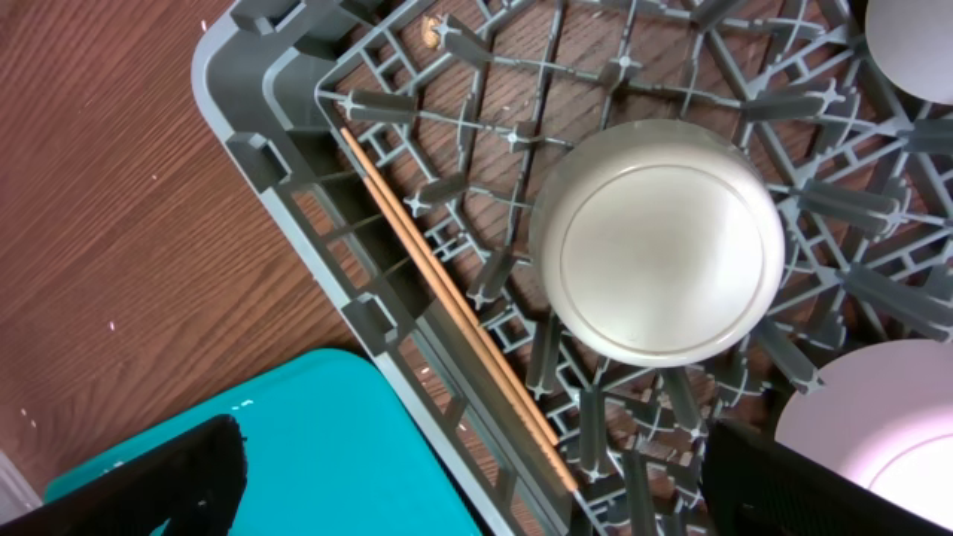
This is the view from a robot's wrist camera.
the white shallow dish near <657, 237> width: 4 inches
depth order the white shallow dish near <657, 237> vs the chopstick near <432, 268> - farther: the chopstick
